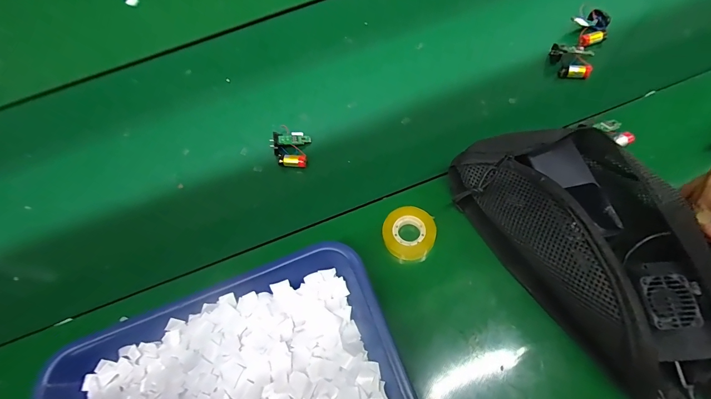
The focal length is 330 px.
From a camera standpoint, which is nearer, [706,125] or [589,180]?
[589,180]

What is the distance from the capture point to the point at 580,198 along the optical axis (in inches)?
13.74

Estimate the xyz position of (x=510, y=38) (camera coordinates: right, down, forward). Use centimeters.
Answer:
(29.3, -30.3, 62.3)

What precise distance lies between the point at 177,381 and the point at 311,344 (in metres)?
0.136

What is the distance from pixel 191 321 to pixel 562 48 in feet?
1.920

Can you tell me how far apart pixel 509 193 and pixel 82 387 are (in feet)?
1.585

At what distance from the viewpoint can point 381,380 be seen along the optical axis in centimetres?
30.8

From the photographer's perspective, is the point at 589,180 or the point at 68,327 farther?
the point at 68,327

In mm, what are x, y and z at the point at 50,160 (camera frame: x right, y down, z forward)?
(-533, -68, 579)

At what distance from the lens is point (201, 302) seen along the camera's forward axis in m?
0.343

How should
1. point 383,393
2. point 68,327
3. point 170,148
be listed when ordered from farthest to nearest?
point 170,148 > point 68,327 > point 383,393

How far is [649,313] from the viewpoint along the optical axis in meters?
0.259

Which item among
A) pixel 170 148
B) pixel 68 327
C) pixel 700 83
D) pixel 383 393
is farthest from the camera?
pixel 170 148

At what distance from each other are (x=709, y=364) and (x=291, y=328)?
0.364 m

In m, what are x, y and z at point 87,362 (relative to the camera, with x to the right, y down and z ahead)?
(-0.278, 0.168, 0.342)

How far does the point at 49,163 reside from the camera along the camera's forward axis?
0.584 metres

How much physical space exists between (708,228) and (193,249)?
707 mm

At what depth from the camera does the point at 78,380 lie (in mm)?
342

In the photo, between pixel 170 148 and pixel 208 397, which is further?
pixel 170 148

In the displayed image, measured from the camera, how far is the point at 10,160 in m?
0.481

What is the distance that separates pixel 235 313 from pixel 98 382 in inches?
6.30

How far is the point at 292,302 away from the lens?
13.83 inches

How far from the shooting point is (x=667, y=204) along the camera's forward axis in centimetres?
28.9
